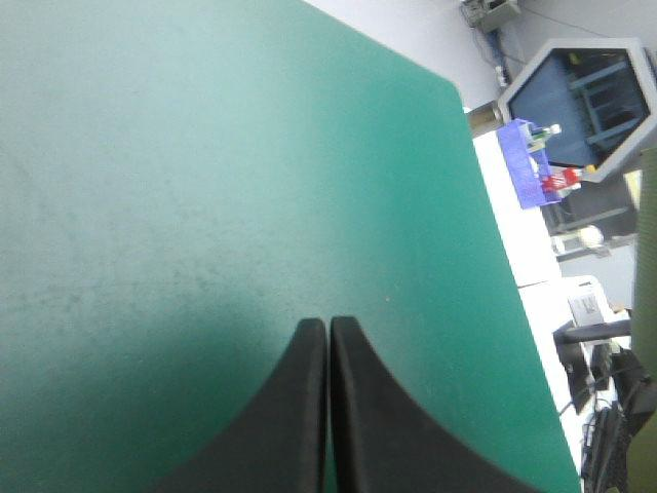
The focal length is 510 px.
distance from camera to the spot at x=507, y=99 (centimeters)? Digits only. 365.5
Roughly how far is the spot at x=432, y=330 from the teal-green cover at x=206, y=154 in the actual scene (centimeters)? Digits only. 33.6
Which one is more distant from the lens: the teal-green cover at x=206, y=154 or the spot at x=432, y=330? spot at x=432, y=330
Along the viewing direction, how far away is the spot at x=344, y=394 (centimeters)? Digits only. 8.7
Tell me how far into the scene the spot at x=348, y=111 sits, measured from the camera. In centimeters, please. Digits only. 59.1
